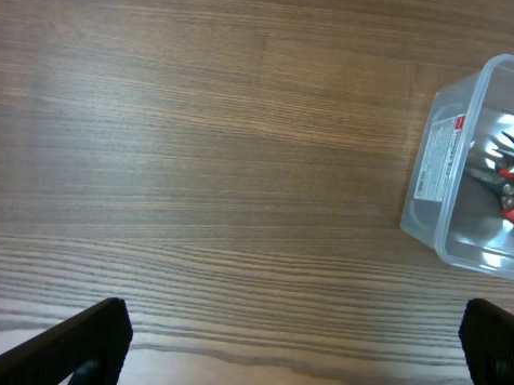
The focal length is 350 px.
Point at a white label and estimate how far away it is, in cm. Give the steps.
Location: (445, 129)
Edge pixels: (428, 199), (449, 118)
Span in pixels = sqrt((449 - 428)^2 + (199 - 118)^2) = 84 px
True span ≈ 7.8 cm
Distance = focal length * true span / span in pixels = 350 * 7.8 / 84 = 32.5 cm
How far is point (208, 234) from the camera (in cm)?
36.0
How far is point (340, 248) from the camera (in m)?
0.384
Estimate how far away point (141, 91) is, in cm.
33.8
